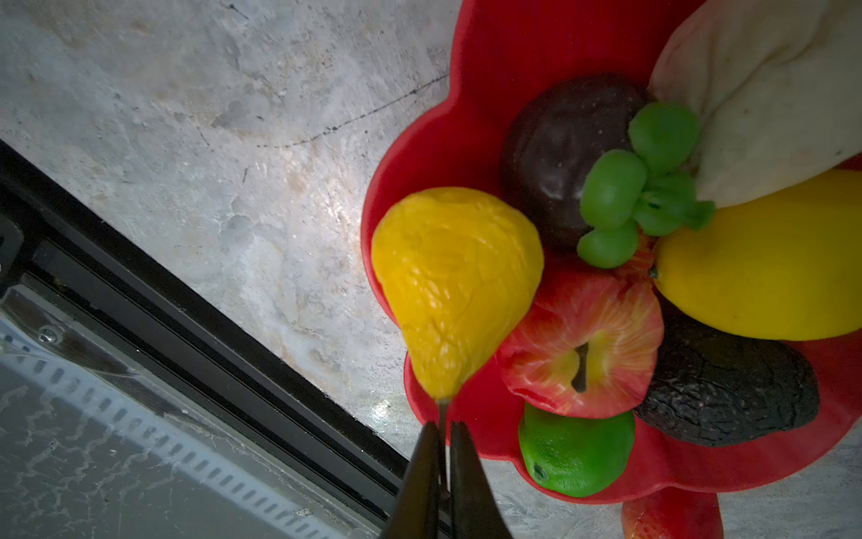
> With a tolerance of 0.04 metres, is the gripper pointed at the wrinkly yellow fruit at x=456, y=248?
No
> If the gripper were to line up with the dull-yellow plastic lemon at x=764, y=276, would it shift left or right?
right
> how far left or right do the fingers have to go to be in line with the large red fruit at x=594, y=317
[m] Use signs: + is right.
0.053
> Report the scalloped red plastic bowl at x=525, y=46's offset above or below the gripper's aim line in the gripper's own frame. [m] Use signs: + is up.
0.104
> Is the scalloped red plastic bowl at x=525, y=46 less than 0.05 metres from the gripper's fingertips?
No
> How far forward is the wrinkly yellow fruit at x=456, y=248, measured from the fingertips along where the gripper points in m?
0.014
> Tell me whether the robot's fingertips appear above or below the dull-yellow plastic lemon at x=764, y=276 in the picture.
Below
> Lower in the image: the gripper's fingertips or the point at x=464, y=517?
The point at x=464, y=517
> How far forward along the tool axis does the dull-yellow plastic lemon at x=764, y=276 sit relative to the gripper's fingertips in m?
0.034
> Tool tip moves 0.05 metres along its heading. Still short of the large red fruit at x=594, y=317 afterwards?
No
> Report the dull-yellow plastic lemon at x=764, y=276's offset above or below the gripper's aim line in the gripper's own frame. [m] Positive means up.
0.034
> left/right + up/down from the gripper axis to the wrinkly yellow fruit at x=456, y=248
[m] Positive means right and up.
0.005, 0.054
